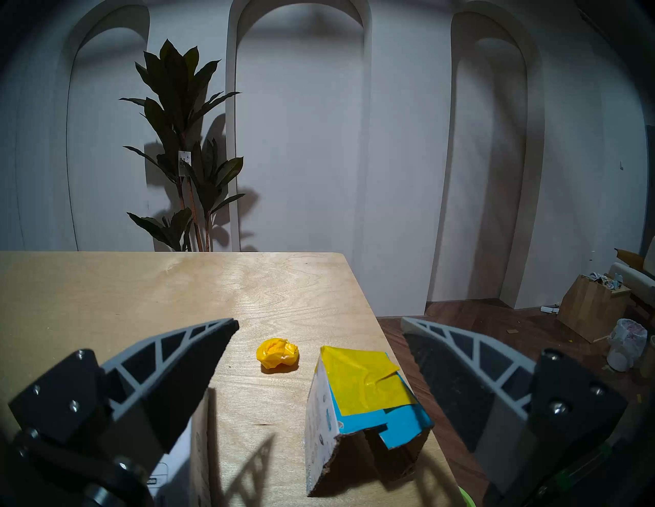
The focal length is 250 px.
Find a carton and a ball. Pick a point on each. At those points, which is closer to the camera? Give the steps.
Carton: at (177, 457), depth ≈ 9.2 cm
Ball: at (279, 354), depth ≈ 20.2 cm
Comparison: 9.2 < 20.2
Answer: carton
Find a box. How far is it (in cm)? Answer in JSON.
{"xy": [362, 389], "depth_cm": 11.8}
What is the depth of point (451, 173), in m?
1.657
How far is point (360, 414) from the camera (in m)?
0.106
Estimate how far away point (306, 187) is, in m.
1.612
